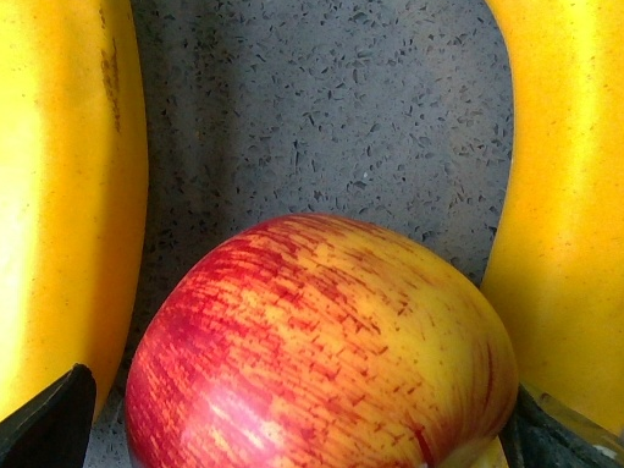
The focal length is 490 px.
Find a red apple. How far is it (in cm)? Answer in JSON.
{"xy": [318, 385], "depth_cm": 6.9}
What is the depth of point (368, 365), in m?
0.069
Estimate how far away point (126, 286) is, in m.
0.114
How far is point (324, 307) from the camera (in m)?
0.073
